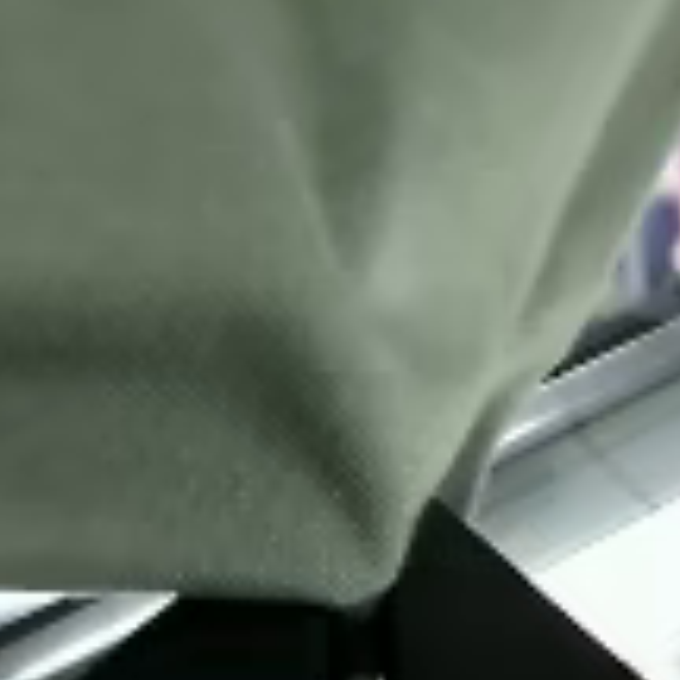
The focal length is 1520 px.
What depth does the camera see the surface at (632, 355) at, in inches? I'd say 11.6 inches.
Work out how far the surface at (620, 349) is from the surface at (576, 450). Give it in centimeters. Approximately 2.1 centimeters.
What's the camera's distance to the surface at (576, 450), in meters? Maybe 0.293 meters.
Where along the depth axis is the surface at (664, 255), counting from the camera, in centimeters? Looks like 28.2 centimeters.
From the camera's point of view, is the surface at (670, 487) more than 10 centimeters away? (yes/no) yes
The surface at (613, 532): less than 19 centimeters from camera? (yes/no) no
